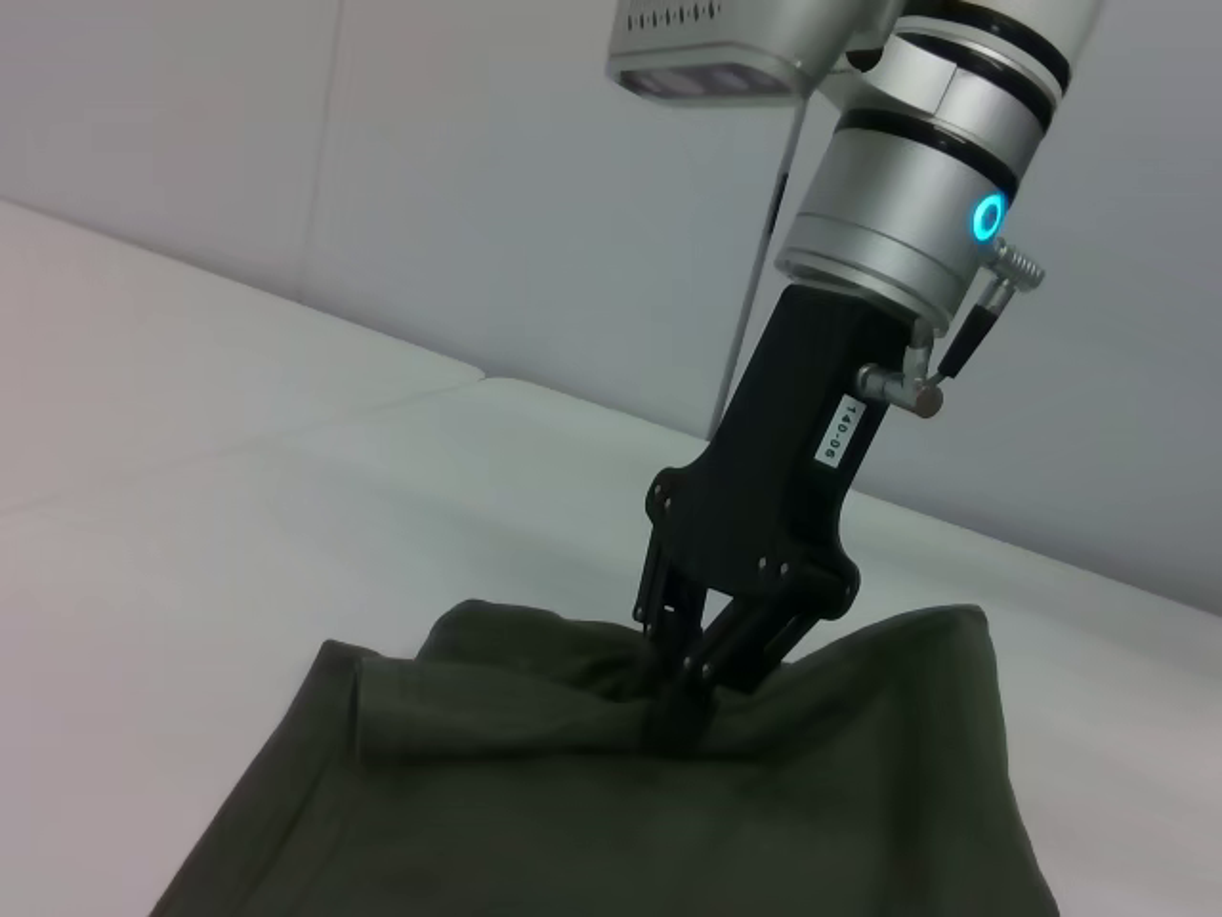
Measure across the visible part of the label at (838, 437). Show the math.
True size ~ 2.2 cm
Opposite edges: (825, 465), (856, 399)
Size in pixels = sqrt((856 - 825)**2 + (465 - 399)**2) = 73 px
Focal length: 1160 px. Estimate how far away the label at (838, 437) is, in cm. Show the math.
Depth = focal length * true size / size in pixels = 1160 * 2.2 / 73 = 35.0 cm
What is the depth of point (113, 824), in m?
0.331
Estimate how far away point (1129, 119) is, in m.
0.669
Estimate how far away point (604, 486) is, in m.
0.688
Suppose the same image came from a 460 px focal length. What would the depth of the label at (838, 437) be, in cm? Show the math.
Depth = focal length * true size / size in pixels = 460 * 2.2 / 73 = 13.9 cm
